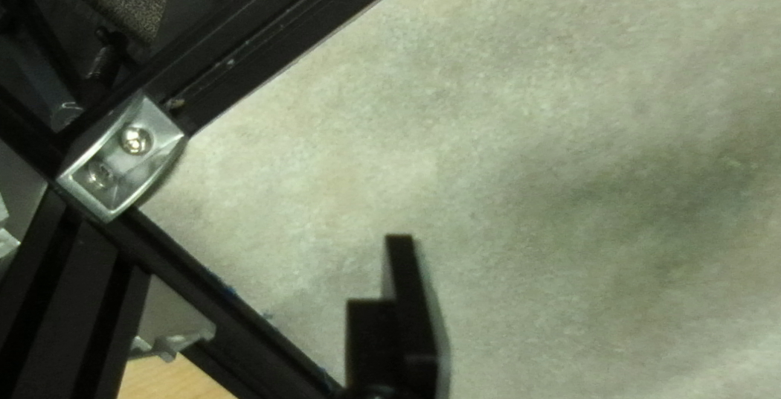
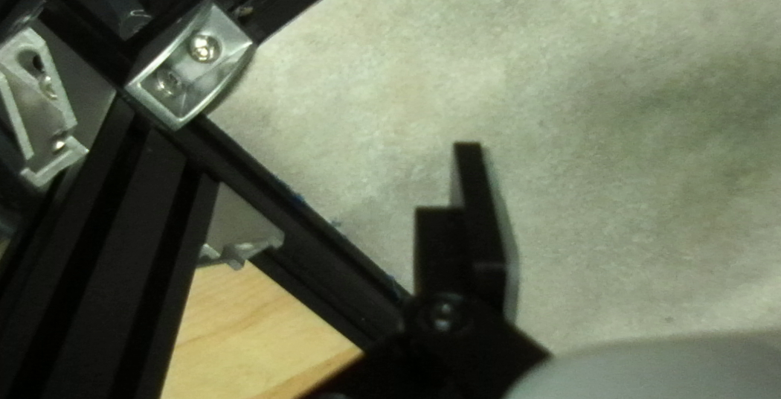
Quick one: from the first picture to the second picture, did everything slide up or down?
up
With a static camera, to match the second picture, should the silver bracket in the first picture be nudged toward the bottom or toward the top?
toward the top
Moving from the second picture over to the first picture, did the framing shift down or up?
up
